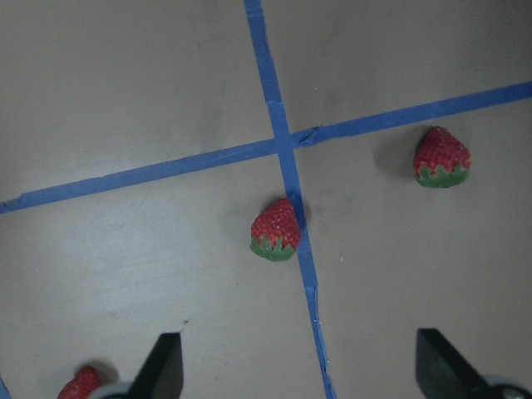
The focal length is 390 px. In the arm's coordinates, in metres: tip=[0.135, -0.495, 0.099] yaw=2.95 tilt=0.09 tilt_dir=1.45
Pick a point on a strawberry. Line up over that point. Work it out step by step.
Strawberry: pixel (276, 234)
Spot straight below the gripper: (285, 255)
Offset right in the picture ≈ -0.007 m
Offset up in the picture ≈ 0.024 m
Picture right, in the arm's axes = (cos(yaw), sin(yaw)) = (cos(2.95), sin(2.95)) = (-0.982, 0.190)
Picture up, in the arm's axes = (-sin(yaw), cos(yaw)) = (-0.190, -0.982)
Move = offset right × picture right + offset up × picture up = -0.007 × (-0.982, 0.190) + 0.024 × (-0.190, -0.982) = (0.002, -0.025) m
Goal = tip + move = (0.135, -0.495) + (0.002, -0.025) = (0.137, -0.520) m
Length of the move = √(0.002² + (-0.025)²) = 0.025 m
Lined up before the move (within 0.02 m)? 0.025 ≥ 0.02, so no
